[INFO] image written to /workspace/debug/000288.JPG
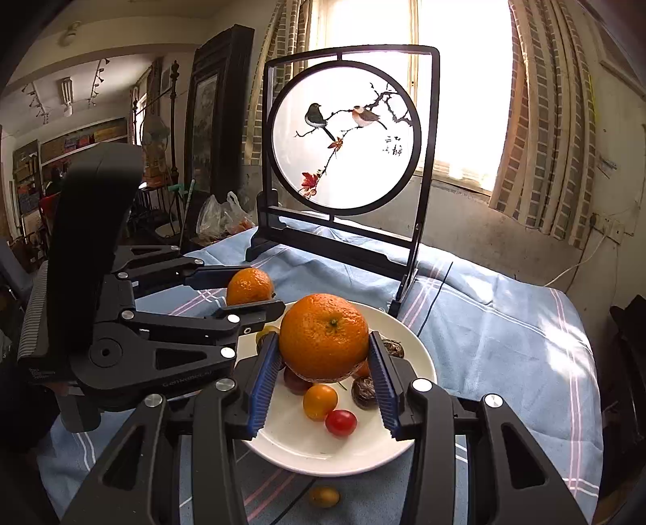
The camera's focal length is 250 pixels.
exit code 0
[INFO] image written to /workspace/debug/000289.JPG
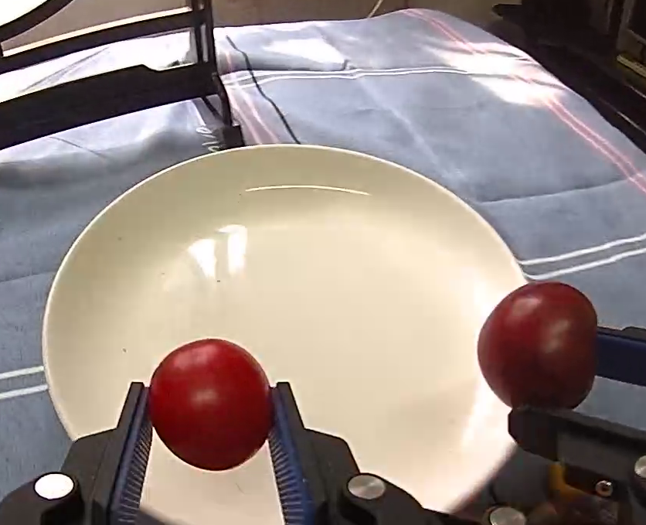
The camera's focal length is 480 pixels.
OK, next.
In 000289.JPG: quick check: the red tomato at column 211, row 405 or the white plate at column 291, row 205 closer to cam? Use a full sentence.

The red tomato at column 211, row 405 and the white plate at column 291, row 205 differ in depth, and the closer of them is the red tomato.

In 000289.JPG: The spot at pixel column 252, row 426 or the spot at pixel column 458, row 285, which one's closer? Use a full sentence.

Looking at the spot at pixel column 458, row 285 and the spot at pixel column 252, row 426, what sits nearer the lens is the spot at pixel column 252, row 426.

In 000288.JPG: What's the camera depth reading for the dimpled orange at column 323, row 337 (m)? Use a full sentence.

The dimpled orange at column 323, row 337 has a depth from the camera of 0.104 metres.

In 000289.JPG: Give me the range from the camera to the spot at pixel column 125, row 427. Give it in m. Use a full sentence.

From the lens, the spot at pixel column 125, row 427 is about 0.091 metres away.

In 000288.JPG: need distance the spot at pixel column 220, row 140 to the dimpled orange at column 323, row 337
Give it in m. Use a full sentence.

The distance from the spot at pixel column 220, row 140 to the dimpled orange at column 323, row 337 is 1.610 metres.

